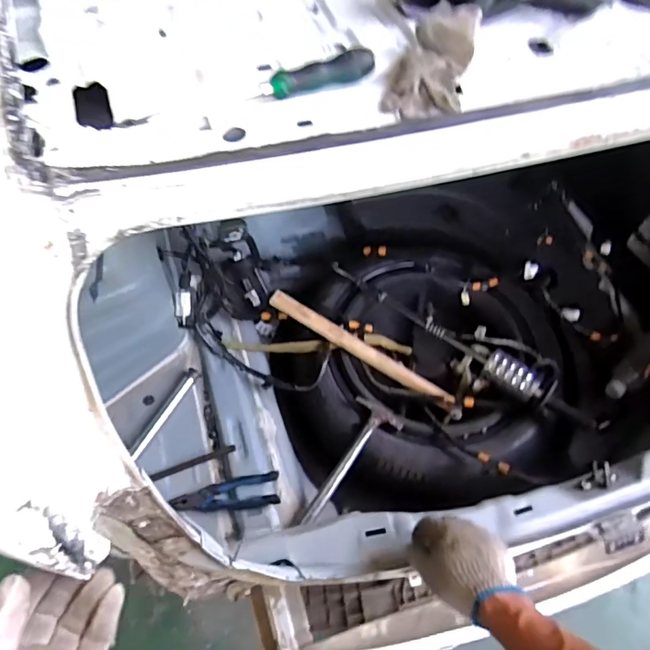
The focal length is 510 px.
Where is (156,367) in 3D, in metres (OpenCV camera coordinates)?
(-0.331, 0.083, 0.995)

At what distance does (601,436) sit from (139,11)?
1.016 metres

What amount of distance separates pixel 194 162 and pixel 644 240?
1.213 metres

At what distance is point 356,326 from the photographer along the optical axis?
41.93 inches

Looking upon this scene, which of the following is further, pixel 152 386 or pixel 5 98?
pixel 152 386

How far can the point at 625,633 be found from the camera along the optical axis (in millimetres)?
1278

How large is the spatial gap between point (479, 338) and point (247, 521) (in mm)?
573

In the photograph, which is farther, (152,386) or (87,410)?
(152,386)

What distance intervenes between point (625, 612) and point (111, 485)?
4.578 ft

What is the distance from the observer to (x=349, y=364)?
1020 millimetres

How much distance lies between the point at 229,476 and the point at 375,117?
65.1 centimetres

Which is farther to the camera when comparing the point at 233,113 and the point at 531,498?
the point at 531,498

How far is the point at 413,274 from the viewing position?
118.3 centimetres

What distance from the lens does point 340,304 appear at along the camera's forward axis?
3.544 ft

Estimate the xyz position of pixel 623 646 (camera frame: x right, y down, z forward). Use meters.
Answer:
(0.753, 0.810, 1.277)

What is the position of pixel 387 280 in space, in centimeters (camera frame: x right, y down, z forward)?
(14.7, -10.5, 119.7)

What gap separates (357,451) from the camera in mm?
908

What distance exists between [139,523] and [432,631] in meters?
0.538

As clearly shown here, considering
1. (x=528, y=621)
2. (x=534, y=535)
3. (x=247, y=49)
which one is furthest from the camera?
(x=534, y=535)

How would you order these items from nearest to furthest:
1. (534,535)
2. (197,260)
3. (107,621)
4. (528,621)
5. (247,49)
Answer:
(107,621), (528,621), (247,49), (534,535), (197,260)

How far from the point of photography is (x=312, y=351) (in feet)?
3.380

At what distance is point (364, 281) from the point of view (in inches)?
44.40

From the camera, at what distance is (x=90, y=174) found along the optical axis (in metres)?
0.473
